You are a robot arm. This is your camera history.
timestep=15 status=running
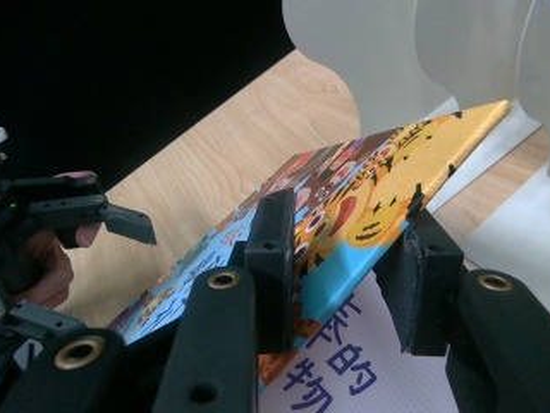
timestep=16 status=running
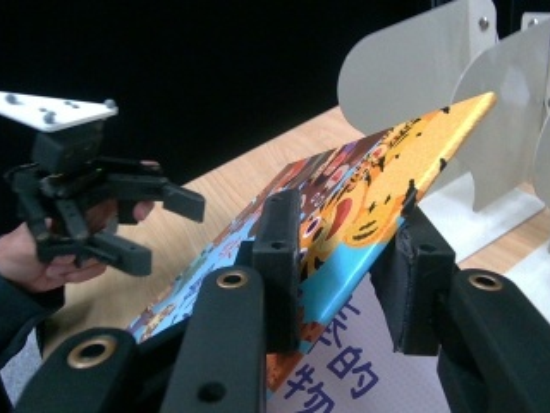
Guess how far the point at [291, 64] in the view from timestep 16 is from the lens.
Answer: approx. 107.6 cm
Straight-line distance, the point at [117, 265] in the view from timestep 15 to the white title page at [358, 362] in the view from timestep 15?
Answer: approx. 28.9 cm
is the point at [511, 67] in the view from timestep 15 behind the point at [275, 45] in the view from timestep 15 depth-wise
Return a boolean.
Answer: false
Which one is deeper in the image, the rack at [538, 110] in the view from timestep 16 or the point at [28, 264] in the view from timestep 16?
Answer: the point at [28, 264] in the view from timestep 16
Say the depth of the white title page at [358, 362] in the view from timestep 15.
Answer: approx. 21.3 cm
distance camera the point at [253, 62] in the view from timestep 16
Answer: approx. 100.9 cm
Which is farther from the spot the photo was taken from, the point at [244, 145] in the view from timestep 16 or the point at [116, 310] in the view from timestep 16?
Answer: the point at [244, 145] in the view from timestep 16
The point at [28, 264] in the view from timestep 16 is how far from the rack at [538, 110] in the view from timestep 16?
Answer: approx. 42.9 cm
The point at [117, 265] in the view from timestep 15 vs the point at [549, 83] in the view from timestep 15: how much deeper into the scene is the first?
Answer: approx. 23.5 cm
